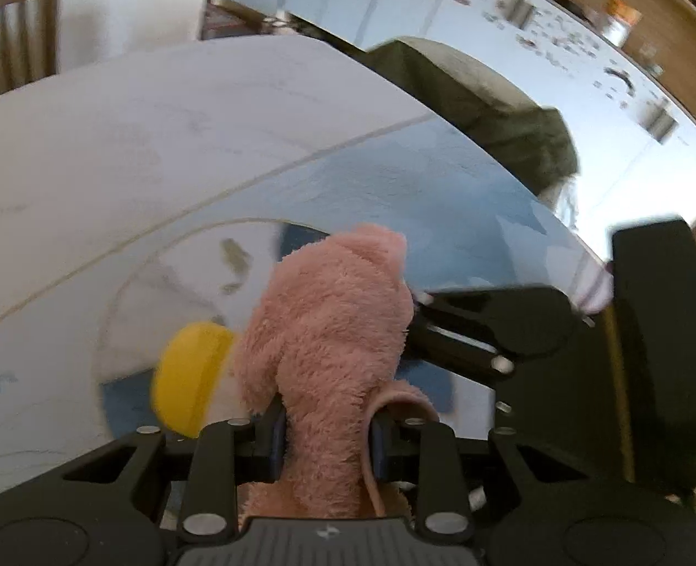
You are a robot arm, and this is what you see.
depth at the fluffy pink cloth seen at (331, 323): 0.135 metres
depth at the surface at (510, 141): 0.671 metres
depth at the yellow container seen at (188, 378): 0.181 metres
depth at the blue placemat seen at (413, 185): 0.442 metres
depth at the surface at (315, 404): 0.119 metres
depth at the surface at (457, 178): 0.485 metres
